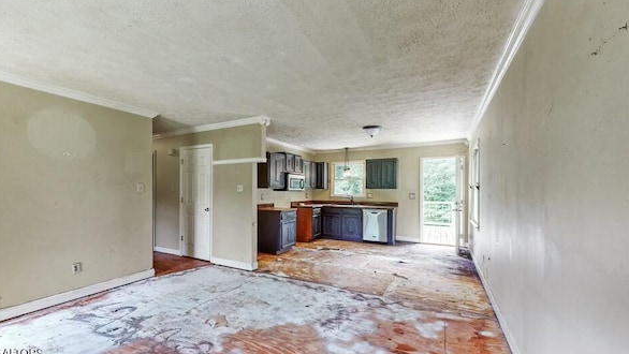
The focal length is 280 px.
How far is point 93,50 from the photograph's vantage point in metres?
2.26

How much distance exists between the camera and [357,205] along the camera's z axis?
743 cm

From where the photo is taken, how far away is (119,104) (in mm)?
3685

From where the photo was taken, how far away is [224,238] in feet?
15.6

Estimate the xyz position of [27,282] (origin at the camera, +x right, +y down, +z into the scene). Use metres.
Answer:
(-3.02, 1.11, 2.85)

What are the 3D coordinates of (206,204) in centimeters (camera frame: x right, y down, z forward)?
(-196, 49, 503)

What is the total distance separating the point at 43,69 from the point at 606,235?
415 centimetres

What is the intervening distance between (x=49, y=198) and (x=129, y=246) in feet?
3.69

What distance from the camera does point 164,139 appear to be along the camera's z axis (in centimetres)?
558

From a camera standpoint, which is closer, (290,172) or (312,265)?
(312,265)

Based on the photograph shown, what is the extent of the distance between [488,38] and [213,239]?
4633 millimetres

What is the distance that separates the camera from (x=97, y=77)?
2.81 metres

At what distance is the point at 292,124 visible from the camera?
5.00m

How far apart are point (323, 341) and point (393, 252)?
3765mm

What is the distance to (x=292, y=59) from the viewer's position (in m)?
2.46

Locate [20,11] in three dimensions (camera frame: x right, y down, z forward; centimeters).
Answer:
(-189, -106, 175)

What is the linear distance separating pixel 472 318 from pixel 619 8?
2.87 metres

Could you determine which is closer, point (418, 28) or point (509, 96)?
point (418, 28)

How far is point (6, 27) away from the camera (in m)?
1.93

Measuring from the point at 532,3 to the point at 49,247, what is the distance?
4.77 m

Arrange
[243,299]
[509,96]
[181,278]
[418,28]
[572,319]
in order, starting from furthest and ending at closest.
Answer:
[181,278]
[243,299]
[509,96]
[418,28]
[572,319]

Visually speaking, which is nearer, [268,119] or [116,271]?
[116,271]

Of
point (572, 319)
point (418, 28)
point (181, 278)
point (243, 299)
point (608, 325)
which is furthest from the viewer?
point (181, 278)
